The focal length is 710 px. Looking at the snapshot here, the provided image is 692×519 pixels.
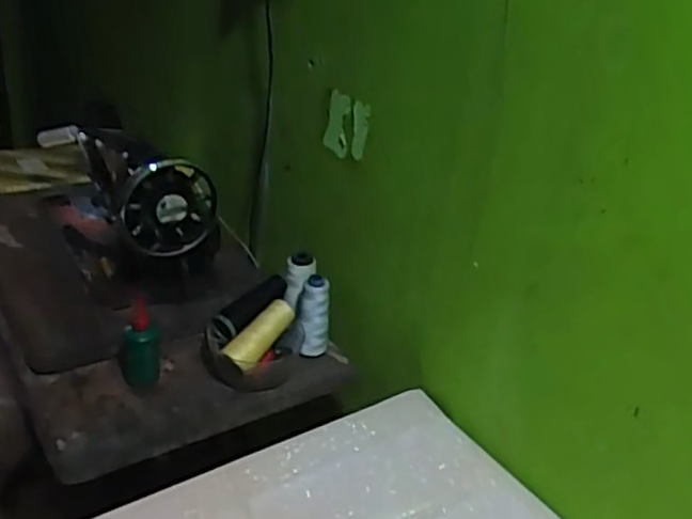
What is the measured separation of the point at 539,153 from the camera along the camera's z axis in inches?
26.28

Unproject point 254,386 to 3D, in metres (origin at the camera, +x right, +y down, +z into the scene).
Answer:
(-0.114, 0.157, 0.879)

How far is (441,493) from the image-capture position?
30.00 inches

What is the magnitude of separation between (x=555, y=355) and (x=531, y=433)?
100 mm

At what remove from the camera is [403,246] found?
1.035 m

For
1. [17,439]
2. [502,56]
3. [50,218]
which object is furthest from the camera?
[17,439]

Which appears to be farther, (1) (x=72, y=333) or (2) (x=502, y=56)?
(1) (x=72, y=333)

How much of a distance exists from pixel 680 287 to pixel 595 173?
121mm

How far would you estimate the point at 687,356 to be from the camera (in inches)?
23.08

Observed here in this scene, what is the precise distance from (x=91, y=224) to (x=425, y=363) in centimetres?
58.5

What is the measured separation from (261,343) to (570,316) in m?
0.382

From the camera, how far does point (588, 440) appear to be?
2.261 feet

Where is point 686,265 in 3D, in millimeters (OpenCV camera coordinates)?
(278, 5, 579)

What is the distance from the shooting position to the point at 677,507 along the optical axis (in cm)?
62.7

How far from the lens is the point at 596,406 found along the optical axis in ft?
2.209

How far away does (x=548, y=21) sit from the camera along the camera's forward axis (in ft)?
2.093

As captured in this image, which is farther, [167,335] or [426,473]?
[167,335]

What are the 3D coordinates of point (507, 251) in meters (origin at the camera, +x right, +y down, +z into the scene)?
(0.169, -0.008, 0.740)

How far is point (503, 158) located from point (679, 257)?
19.7cm

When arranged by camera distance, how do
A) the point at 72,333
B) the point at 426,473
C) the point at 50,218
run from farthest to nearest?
the point at 50,218 > the point at 72,333 > the point at 426,473

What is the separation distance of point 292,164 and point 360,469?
0.471 metres

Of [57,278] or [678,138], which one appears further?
[57,278]

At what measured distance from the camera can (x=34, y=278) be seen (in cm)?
103.1
